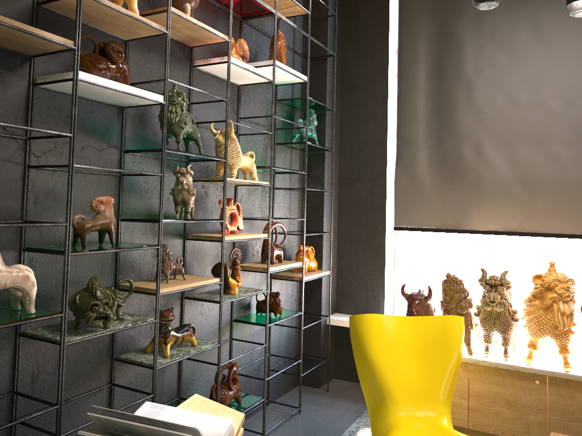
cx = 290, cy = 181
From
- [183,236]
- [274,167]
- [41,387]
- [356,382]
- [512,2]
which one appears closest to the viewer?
[41,387]

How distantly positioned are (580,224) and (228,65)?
105 inches

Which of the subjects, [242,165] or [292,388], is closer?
[242,165]

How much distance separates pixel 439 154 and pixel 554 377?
1.77 m

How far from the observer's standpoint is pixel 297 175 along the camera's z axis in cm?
414

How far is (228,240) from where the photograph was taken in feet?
9.22

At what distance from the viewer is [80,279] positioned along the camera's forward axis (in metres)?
2.27

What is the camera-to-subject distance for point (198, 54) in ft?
9.85

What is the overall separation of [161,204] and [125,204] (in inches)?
10.9

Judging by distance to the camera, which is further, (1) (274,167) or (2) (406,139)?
(2) (406,139)

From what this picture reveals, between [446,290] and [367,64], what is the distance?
207 cm

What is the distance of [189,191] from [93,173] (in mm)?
468

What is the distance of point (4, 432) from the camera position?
6.42ft

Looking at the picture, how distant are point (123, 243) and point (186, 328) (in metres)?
0.61

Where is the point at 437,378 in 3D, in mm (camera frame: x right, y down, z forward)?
(788, 1060, 2698)

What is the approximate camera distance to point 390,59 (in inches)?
170

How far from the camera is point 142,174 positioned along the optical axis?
7.86 feet

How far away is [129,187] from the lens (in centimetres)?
252

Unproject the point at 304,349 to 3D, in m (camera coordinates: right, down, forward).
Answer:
(0.12, 1.40, 4.17)

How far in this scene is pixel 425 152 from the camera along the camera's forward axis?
161 inches

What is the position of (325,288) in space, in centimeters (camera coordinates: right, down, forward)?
(29, 89, 419)

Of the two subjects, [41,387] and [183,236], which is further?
[183,236]

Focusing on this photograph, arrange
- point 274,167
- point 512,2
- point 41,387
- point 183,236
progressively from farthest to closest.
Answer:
1. point 512,2
2. point 274,167
3. point 183,236
4. point 41,387
